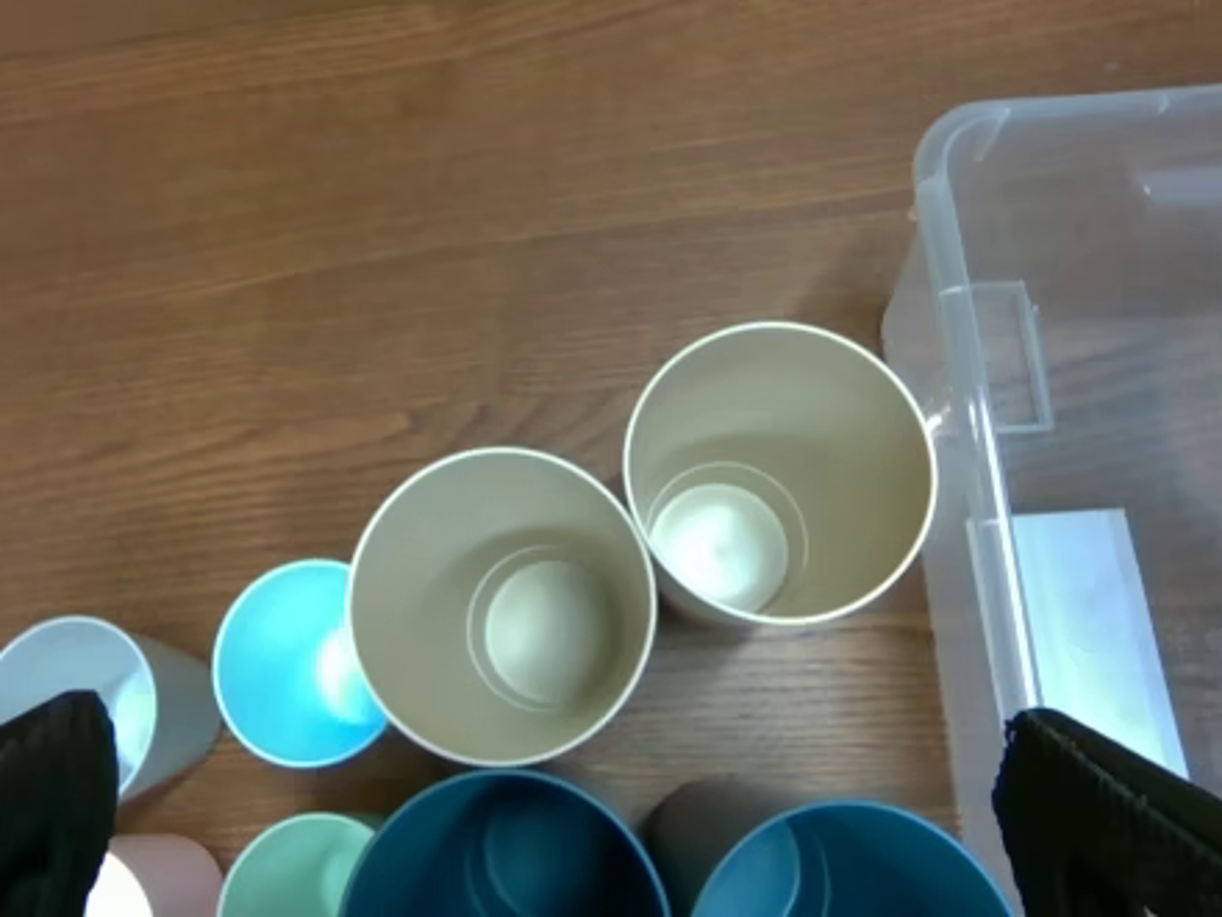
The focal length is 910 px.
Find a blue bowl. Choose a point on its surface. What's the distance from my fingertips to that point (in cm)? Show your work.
Where the fingertips would meet: at (555, 739), depth ≈ 9.5 cm
Blue bowl: at (304, 718), depth ≈ 36.9 cm
Ahead = object depth - fingertip depth = 36.9 - 9.5 = 27.4 cm
Right of the fingertips ≈ -10.6 cm
Down from the fingertips ≈ 8.9 cm
Total distance = √(ahead² + right² + down²) = √(27.4² + (-10.6)² + 8.9²) = 30.7 cm
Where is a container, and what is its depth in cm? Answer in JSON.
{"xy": [1162, 232], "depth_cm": 37.9}
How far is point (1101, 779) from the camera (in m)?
0.078
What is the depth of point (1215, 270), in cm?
40.9
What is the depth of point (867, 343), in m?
0.448
